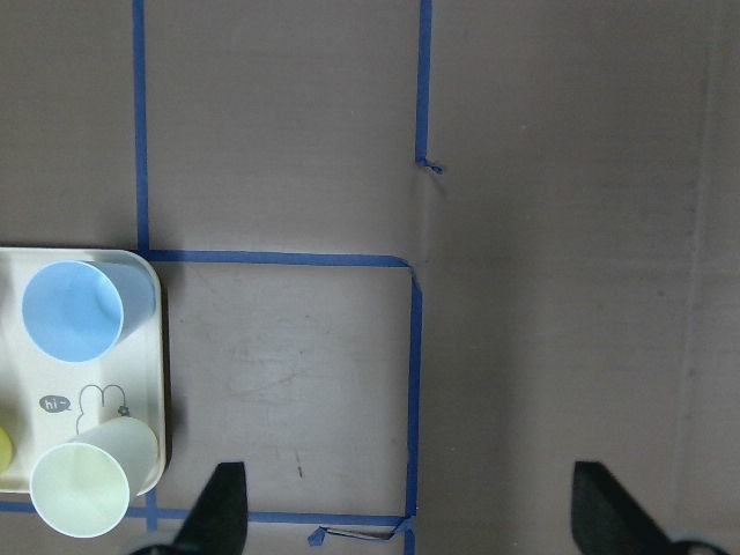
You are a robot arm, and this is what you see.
1. Between pixel (715,170) and pixel (444,511), what's the distance?
A. 383 mm
B. 692 mm
A
2. Could you tell me how far apart pixel (719,354) and pixel (192,303) really are?
A. 262 mm
B. 470 mm
C. 81 mm
D. 145 mm
B
3. Need depth of pixel (719,354) from the camera.
A. 475 mm
B. 956 mm
A
4. Depth estimate for pixel (724,199), please.
A. 1162 mm
B. 289 mm
C. 731 mm
D. 459 mm
D
5. If I'm looking through this camera, how far away is pixel (458,327)?
A. 475 mm
B. 102 mm
C. 1024 mm
D. 220 mm
A
